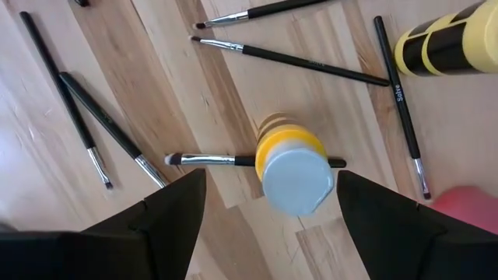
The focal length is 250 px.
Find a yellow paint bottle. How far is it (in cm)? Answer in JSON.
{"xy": [448, 47], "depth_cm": 12.5}
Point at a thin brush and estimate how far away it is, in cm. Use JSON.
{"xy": [177, 159], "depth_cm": 19.4}
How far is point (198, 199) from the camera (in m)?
0.093
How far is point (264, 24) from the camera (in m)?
0.176
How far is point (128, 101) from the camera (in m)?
0.191
